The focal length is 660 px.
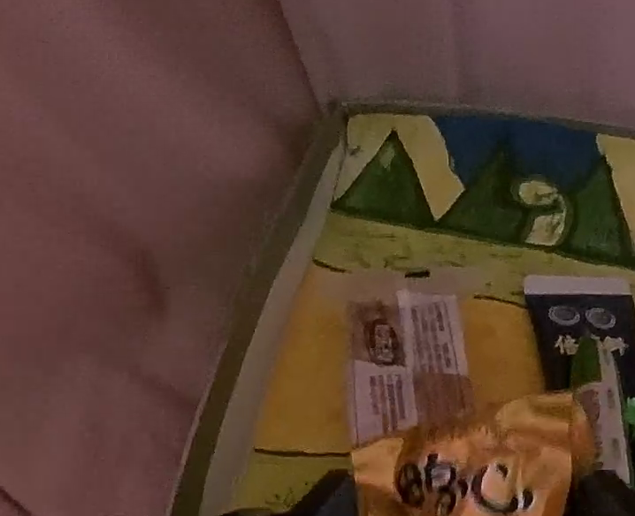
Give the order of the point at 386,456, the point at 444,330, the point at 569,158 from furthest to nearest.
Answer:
the point at 569,158
the point at 444,330
the point at 386,456

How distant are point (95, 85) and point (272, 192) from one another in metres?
0.10

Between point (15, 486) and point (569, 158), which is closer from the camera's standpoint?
point (15, 486)

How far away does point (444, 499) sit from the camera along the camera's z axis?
0.14m

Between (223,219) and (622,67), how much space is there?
19.8 centimetres

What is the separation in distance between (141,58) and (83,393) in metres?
0.13

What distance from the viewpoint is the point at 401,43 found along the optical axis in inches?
11.00

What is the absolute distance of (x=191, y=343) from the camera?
0.918ft

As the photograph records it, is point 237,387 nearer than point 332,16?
Yes

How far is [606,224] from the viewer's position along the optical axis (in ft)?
0.89

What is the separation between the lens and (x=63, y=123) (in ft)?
0.77

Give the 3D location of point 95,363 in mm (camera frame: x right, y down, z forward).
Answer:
(-95, 42, 265)

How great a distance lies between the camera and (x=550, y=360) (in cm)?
22.4

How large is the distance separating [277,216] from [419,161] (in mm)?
75

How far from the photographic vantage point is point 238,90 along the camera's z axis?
0.28 meters

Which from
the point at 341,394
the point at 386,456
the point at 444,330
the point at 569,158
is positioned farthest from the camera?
the point at 569,158

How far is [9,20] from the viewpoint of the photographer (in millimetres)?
208

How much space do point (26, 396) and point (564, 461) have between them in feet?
0.68

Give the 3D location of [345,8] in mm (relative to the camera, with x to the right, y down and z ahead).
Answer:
(8, -105, 265)

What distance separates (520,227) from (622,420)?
11.7cm

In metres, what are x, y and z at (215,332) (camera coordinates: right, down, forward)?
(-0.045, 0.031, 0.283)

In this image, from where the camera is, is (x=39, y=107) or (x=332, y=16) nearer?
(x=39, y=107)

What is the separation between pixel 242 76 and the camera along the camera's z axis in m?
0.28
